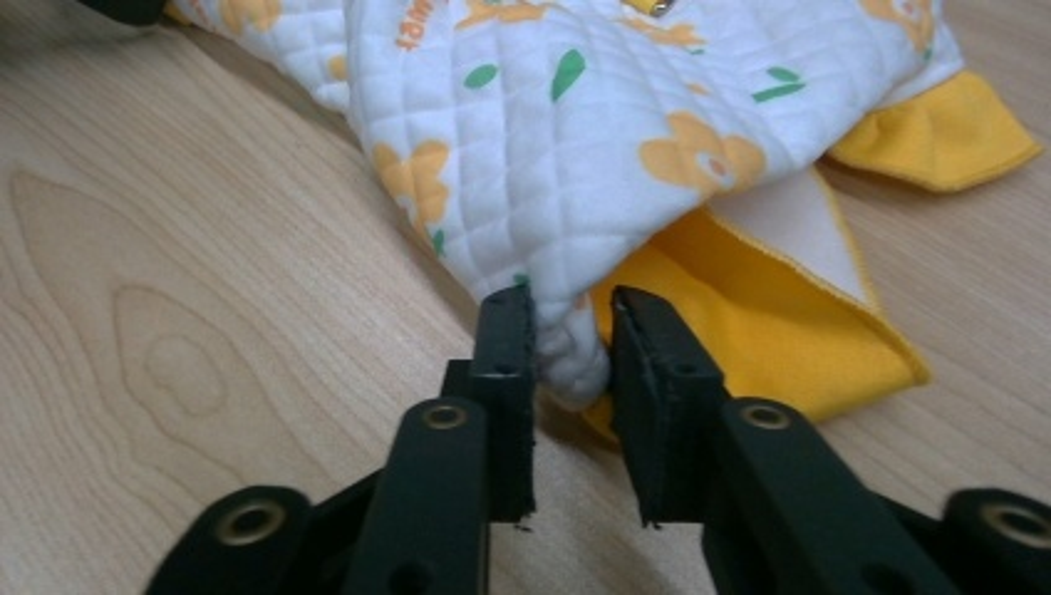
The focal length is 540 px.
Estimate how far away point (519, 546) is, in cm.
10.3
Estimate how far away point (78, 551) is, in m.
0.101
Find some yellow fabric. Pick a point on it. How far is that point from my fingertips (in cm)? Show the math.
Where the fingertips would meet: at (566, 338), depth ≈ 11.2 cm
Yellow fabric: at (948, 140), depth ≈ 14.9 cm
Forward = object depth - fingertip depth = 14.9 - 11.2 = 3.7 cm
Right of the fingertips ≈ 11.0 cm
Down from the fingertips ≈ -5.3 cm
Total distance = sqrt(forward^2 + right^2 + down^2) = sqrt(3.7^2 + 11.0^2 + (-5.3)^2) = 12.8 cm
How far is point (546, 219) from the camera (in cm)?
8.7
